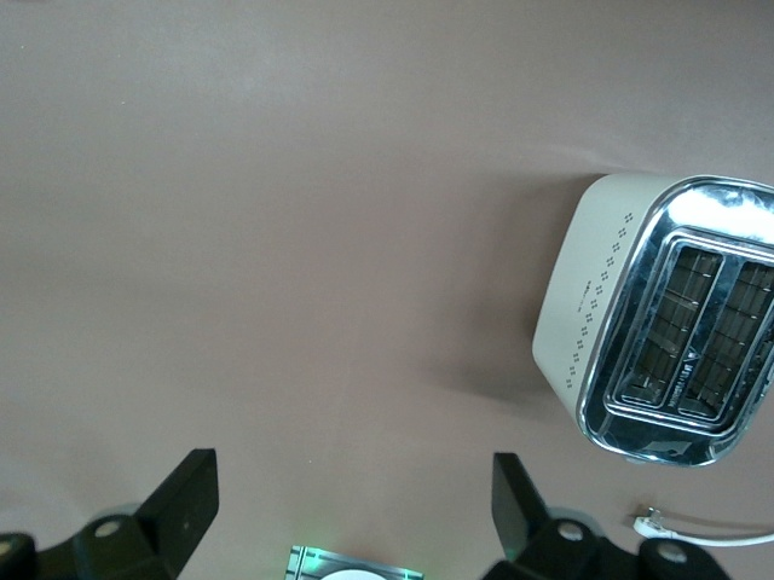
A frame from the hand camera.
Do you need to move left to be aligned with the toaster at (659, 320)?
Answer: No
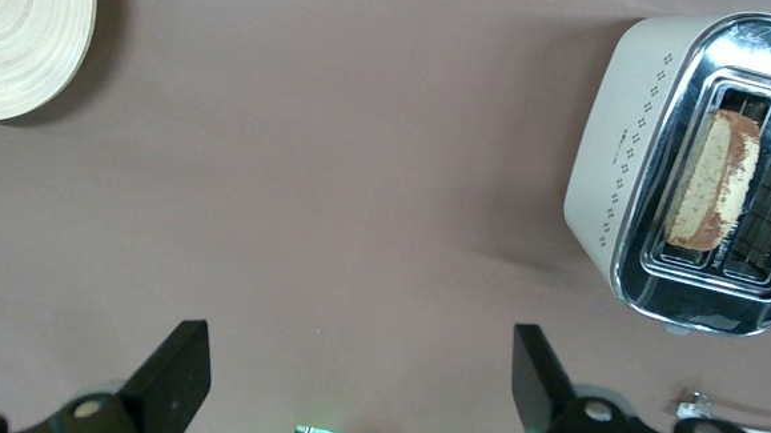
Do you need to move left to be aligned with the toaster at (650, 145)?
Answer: No
